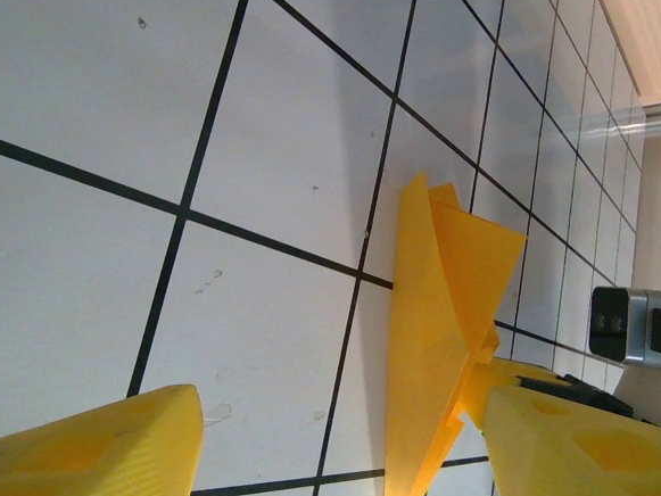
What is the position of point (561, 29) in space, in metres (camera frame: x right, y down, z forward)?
(0.224, -0.212, 0.427)

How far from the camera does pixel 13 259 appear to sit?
4.97 inches

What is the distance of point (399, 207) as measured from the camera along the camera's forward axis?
9.92 inches

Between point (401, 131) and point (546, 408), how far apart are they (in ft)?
0.646

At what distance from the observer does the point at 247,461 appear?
0.184 meters

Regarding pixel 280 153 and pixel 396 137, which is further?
pixel 396 137

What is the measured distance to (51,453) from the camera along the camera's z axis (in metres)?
0.069

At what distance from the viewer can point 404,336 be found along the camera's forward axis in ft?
0.792

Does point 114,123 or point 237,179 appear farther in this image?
point 237,179

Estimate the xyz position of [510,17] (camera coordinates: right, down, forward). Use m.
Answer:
(0.141, -0.181, 0.347)

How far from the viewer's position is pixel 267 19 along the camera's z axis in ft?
0.608

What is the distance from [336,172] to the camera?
0.216m

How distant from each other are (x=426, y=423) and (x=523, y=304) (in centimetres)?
19.2

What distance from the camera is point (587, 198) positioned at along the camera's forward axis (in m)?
0.498

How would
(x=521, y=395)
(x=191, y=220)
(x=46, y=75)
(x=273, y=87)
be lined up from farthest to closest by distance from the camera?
1. (x=273, y=87)
2. (x=191, y=220)
3. (x=46, y=75)
4. (x=521, y=395)

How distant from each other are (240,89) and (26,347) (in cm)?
11.5

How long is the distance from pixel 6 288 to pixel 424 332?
6.99 inches

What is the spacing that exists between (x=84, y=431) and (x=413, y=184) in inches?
8.32

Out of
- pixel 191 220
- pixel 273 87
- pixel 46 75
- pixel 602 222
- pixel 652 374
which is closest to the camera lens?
pixel 46 75

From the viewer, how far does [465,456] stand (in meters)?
0.314

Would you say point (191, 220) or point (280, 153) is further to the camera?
point (280, 153)

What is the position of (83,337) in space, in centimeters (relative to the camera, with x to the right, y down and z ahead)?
(-7.7, 2.8, 14.0)

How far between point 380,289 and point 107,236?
141 millimetres
